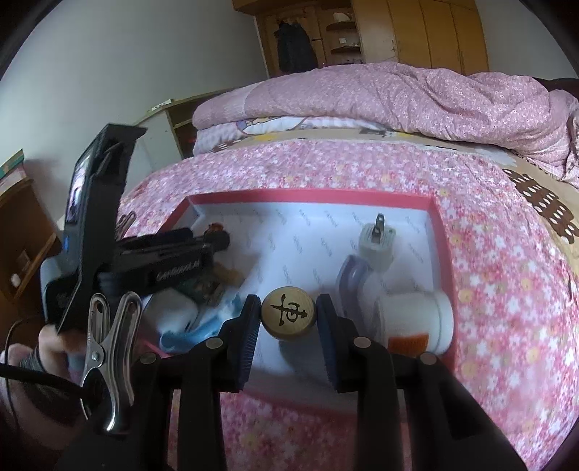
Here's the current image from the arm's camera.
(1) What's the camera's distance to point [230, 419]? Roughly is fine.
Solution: It's about 11 centimeters away.
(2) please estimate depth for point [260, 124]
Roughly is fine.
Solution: Around 69 centimeters.
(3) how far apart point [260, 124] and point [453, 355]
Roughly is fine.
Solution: It comes to 79 centimeters.
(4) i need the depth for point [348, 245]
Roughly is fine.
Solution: Maybe 19 centimeters.
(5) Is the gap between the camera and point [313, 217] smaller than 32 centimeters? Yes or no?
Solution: yes
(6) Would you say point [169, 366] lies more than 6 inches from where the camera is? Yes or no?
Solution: no
